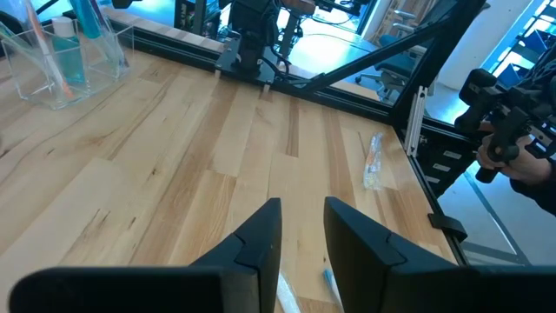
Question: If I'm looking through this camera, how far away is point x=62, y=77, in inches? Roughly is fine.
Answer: 15

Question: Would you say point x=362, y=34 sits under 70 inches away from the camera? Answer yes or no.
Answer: No

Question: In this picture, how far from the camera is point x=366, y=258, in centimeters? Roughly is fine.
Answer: 7

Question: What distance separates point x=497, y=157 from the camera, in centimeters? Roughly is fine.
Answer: 45

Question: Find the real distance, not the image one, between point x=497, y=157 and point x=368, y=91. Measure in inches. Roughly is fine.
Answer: 14

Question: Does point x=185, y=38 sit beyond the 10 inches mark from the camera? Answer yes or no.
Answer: Yes

